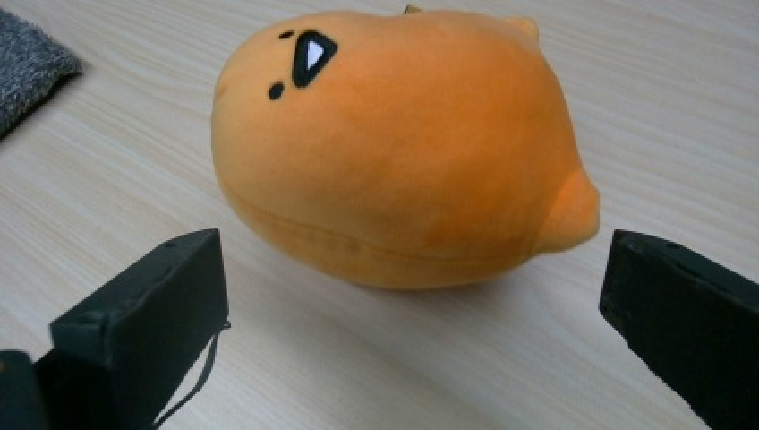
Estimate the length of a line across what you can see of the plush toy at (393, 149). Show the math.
Actual size ≈ 11.7 cm
Edge pixels: (214, 158), (575, 141)
Size in the image = √((575 - 214)² + (158 - 141)²) = 361 px
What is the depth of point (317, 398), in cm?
17.0
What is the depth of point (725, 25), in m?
0.262
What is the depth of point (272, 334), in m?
0.184
